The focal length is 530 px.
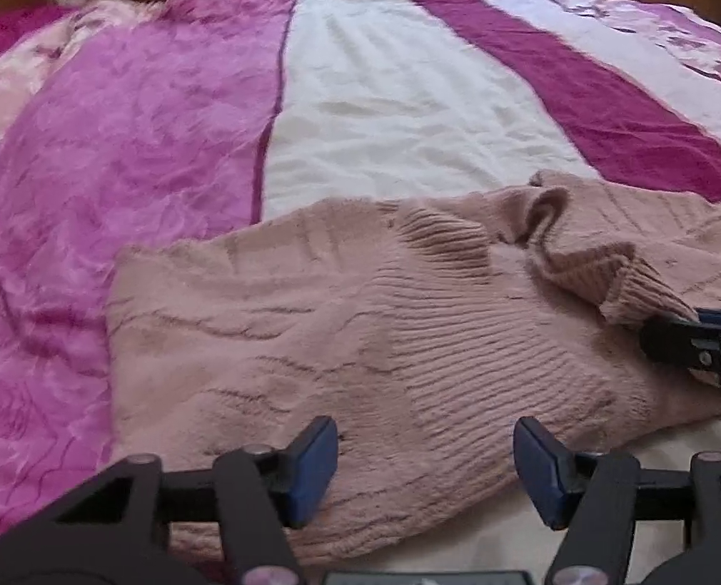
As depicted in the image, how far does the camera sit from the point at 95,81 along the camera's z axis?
61.3cm

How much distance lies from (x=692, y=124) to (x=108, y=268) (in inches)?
23.12

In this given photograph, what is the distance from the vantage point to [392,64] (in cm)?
64.4

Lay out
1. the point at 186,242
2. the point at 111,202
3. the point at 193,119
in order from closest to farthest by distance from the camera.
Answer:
the point at 186,242 < the point at 111,202 < the point at 193,119

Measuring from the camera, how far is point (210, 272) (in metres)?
0.313

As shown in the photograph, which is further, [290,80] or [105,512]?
[290,80]

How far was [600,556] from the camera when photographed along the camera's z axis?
0.059 m

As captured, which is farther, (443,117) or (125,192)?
(443,117)

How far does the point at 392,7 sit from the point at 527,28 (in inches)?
12.22

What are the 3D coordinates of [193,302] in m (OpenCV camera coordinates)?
(-0.091, 0.005, 0.278)

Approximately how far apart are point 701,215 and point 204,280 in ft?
1.188

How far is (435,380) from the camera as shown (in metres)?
0.204

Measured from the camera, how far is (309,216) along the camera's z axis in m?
0.352

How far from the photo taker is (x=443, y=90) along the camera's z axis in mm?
564

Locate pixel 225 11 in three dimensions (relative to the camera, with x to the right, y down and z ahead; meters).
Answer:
(-0.319, -0.625, 1.046)

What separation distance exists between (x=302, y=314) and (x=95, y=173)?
0.869 feet

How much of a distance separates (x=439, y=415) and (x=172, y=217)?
0.887 feet

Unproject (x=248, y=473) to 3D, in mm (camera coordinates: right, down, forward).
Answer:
(-21, 32, 91)

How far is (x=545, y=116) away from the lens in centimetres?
50.9

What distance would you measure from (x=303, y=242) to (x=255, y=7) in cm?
100.8

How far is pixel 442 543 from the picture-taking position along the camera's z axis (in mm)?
169

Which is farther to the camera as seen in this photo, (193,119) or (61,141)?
(193,119)

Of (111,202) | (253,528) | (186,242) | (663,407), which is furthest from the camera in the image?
(111,202)
